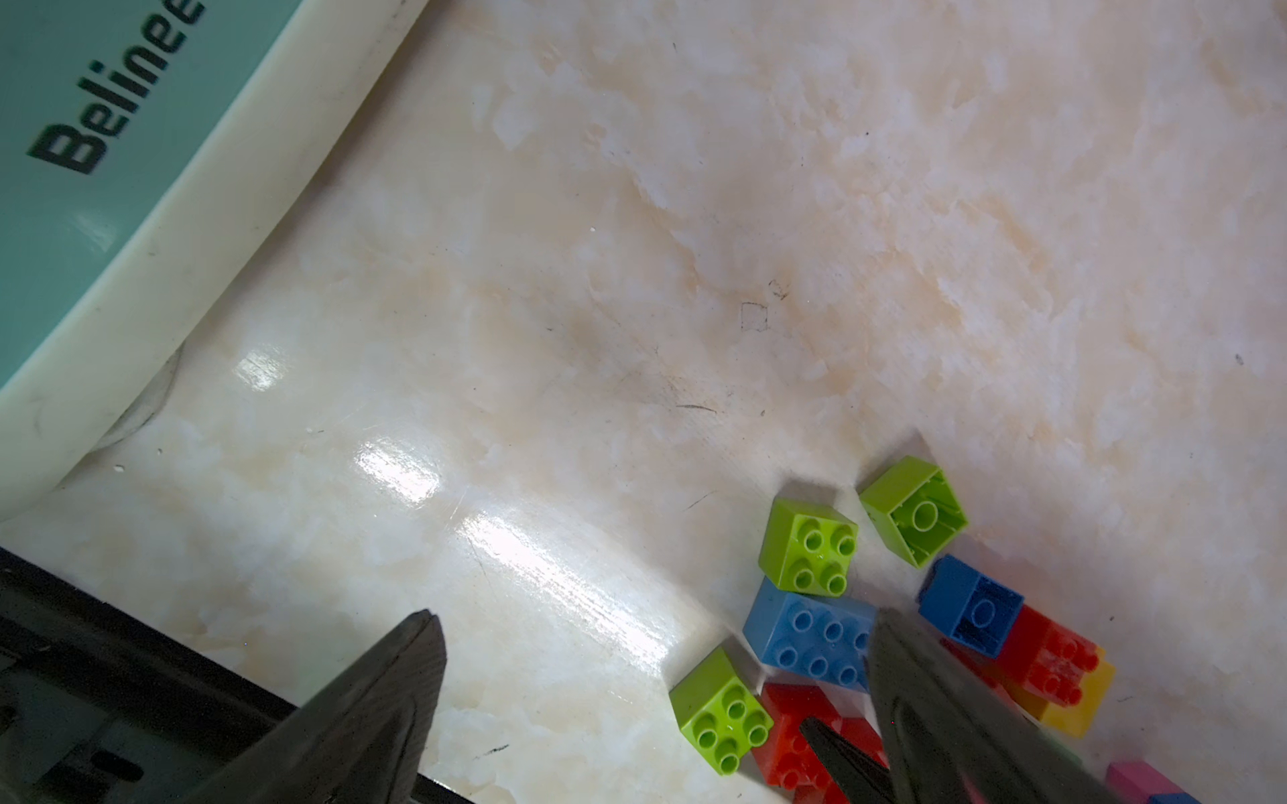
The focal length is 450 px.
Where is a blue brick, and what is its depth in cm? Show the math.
Location: (806, 634)
Endpoints: (801, 674), (821, 597)
Size in pixels = sqrt((821 - 801)^2 + (674 - 597)^2) = 80 px
Actual size ≈ 3.3 cm
Distance from the camera = focal length * actual size / size in pixels = 450 * 3.3 / 80 = 18.6 cm
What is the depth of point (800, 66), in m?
0.186
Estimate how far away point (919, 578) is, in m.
0.228
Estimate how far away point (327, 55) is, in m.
0.123
